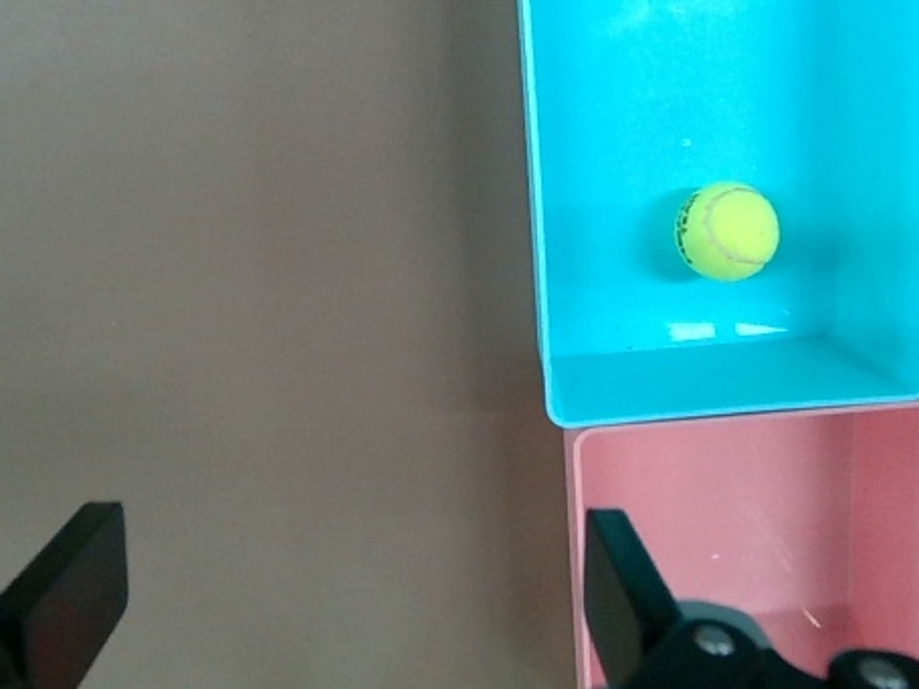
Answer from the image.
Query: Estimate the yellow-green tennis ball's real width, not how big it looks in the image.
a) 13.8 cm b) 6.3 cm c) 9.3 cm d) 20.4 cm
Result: b)
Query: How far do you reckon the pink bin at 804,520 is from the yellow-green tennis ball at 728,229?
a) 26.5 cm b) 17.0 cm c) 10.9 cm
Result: a)
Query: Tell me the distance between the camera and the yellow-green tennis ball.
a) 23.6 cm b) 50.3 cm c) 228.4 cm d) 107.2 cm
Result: b)
